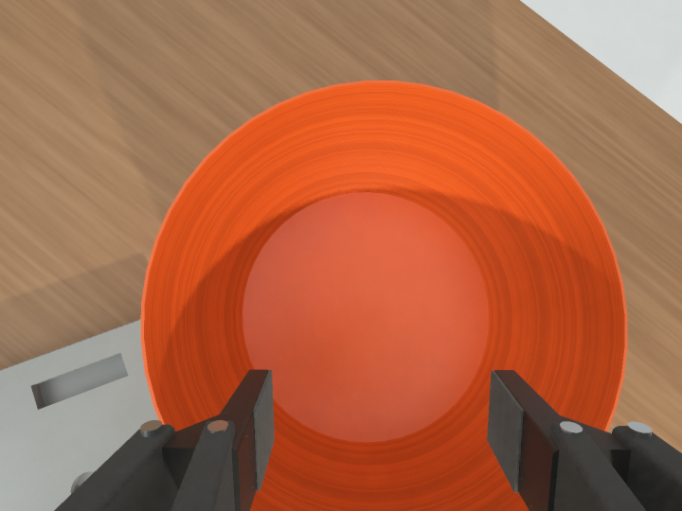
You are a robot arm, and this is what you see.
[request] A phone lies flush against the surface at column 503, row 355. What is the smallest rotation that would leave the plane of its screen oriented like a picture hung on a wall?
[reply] ~29°
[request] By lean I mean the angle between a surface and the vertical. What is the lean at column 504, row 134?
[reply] ~6°
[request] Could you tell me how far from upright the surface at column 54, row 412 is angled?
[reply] ~90°
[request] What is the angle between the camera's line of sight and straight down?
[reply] ~9°
